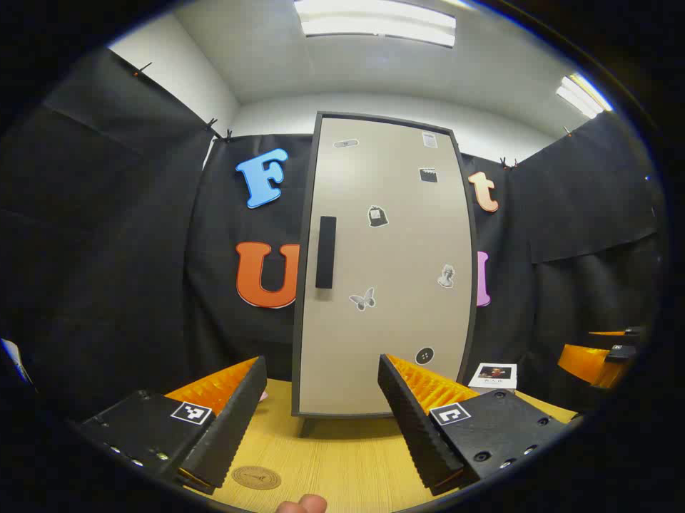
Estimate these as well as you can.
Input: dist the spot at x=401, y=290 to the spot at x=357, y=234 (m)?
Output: 0.153 m.
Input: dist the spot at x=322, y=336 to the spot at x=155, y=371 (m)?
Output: 0.845 m.
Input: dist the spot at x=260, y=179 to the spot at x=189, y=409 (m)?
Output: 1.099 m.
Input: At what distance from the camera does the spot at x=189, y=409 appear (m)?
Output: 0.058 m.
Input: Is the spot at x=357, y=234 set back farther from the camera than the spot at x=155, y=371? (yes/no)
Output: No.
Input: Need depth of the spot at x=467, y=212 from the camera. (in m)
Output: 0.471 m.
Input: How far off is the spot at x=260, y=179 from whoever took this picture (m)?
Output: 0.986 m.
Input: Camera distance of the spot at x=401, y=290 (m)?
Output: 0.435 m.
